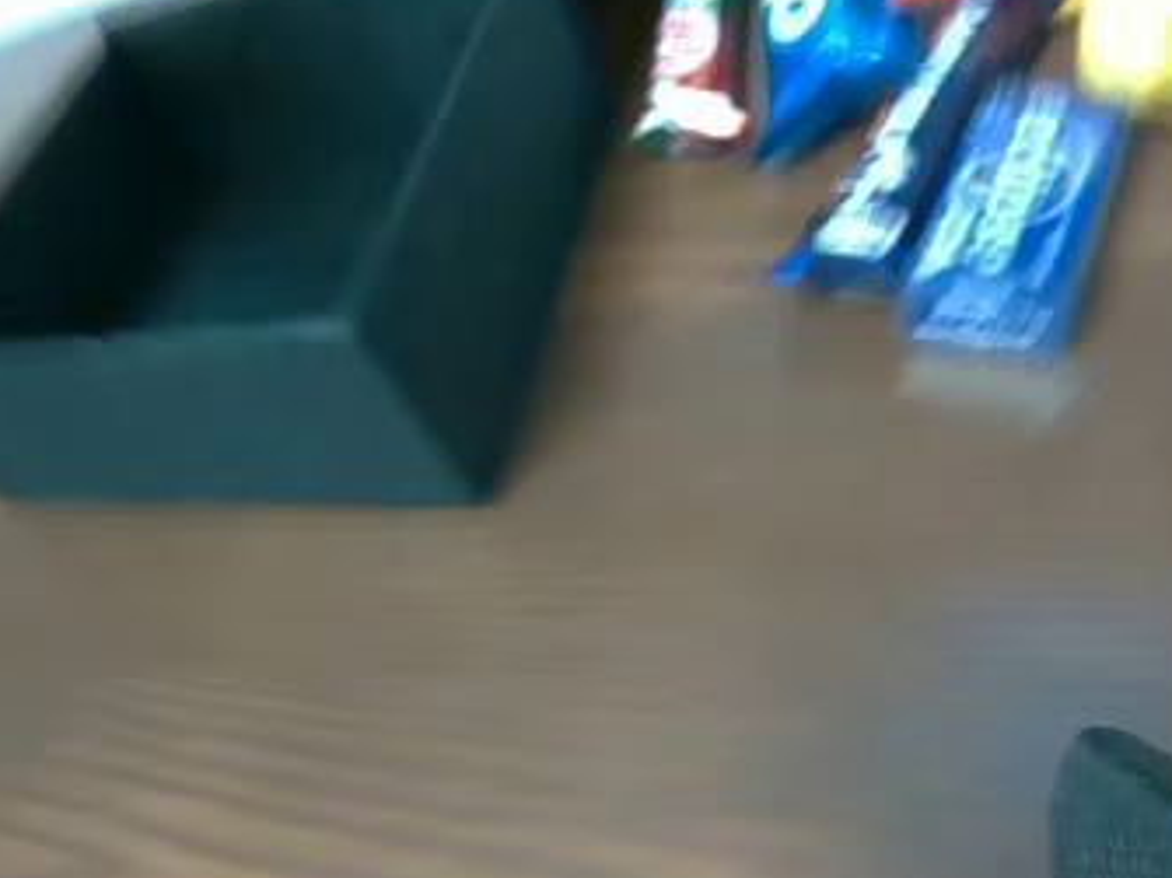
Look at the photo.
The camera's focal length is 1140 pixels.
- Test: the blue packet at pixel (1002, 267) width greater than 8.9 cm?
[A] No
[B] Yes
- [A] No
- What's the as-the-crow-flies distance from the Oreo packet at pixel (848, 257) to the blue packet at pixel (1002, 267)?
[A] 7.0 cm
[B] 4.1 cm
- [B] 4.1 cm
